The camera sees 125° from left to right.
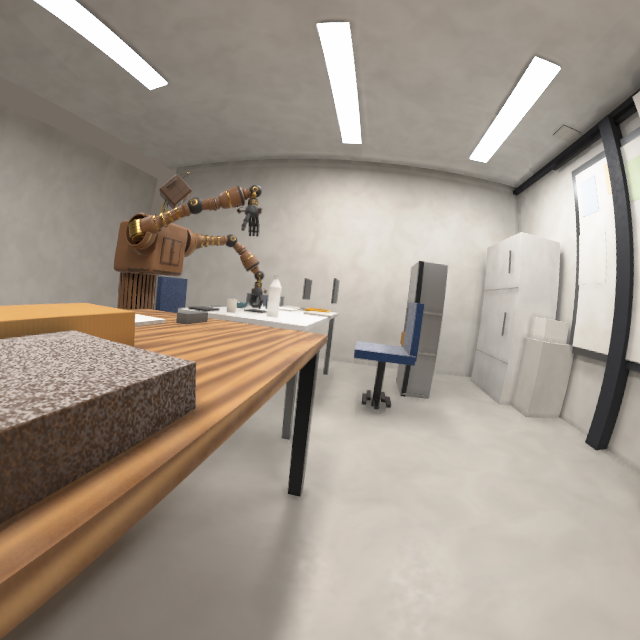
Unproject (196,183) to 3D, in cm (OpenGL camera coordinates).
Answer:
(-212.8, 235.2, -438.3)

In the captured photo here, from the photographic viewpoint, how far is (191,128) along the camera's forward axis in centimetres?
311.4

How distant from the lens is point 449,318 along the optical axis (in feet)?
12.717

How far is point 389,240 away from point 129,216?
4.634m

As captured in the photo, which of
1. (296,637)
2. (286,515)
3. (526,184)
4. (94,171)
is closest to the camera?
(296,637)

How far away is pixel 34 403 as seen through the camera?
130 millimetres

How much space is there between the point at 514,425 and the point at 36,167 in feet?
20.847

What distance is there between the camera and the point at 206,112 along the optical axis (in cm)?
275.4

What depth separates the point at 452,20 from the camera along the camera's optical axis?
113.5cm

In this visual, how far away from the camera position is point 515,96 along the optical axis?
168.3cm

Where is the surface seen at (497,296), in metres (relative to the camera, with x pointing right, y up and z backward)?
(2.133, 0.282, -3.083)

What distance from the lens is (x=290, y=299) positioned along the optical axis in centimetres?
423.1

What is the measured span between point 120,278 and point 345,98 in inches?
103.89

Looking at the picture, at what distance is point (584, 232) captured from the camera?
6.385 feet

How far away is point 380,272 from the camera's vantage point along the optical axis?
3.999m

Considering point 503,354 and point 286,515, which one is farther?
point 503,354

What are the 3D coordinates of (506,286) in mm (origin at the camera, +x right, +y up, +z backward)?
(2108, 379, -2849)

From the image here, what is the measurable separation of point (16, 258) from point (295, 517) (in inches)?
175.48

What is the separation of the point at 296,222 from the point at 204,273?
1.685m

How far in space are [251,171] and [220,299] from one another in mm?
2119

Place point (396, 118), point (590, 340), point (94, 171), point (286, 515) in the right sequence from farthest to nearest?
1. point (94, 171)
2. point (396, 118)
3. point (590, 340)
4. point (286, 515)

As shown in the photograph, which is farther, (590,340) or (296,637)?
(590,340)
